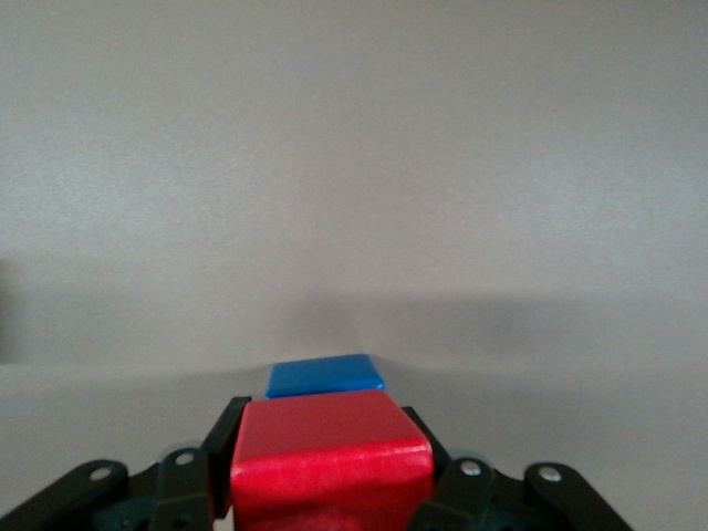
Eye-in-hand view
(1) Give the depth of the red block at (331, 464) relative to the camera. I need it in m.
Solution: 0.107 m
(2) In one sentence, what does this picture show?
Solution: A shiny red block sits between black gripper fingers, with a blue block just behind it against a plain pale grey background.
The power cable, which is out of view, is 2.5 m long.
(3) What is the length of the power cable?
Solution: The power cable is 2.5 m long.
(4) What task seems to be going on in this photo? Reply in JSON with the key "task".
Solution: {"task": "handling a red block with a gripper, close to a blue block"}
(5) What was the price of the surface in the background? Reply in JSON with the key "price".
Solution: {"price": "can't tell from the photo"}
